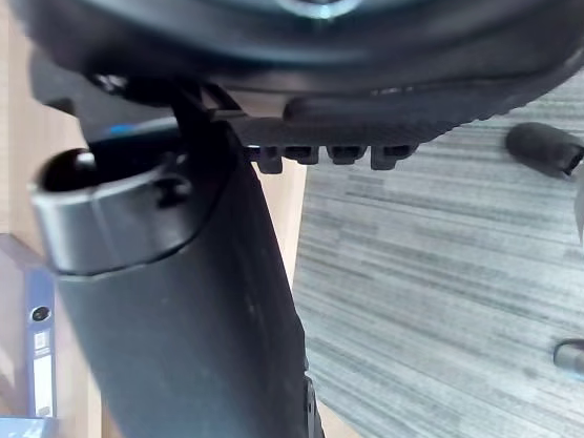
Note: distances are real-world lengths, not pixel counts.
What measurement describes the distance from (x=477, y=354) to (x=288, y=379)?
644mm

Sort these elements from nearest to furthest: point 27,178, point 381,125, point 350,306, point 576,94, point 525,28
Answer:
point 525,28, point 381,125, point 576,94, point 27,178, point 350,306

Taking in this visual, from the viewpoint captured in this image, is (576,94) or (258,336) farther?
(576,94)

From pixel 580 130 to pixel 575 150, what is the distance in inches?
1.22

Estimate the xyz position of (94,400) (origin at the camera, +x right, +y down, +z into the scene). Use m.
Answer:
(-0.313, 0.288, 0.500)

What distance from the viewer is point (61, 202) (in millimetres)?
45

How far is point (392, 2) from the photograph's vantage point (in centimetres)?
4.2

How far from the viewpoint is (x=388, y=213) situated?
0.65 metres

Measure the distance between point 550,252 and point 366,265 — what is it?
322mm

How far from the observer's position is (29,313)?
49.8 cm

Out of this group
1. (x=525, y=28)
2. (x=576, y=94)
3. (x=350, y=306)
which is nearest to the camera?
(x=525, y=28)

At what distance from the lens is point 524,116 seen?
1.620 ft

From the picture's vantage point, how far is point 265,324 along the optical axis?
6.0cm

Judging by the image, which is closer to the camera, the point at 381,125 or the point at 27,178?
the point at 381,125

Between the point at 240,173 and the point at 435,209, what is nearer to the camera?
the point at 240,173

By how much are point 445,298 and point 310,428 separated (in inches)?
23.51

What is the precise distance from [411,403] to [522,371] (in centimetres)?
22.9

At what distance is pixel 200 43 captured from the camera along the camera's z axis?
0.04m

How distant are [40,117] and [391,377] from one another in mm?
805

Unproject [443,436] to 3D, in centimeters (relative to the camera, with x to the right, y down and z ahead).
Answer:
(30.4, 43.6, 61.4)

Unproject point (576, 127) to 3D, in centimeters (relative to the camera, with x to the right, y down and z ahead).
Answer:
(42.0, -13.5, 45.7)

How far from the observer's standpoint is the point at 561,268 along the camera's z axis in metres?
0.48

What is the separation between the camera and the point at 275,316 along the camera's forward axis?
64mm
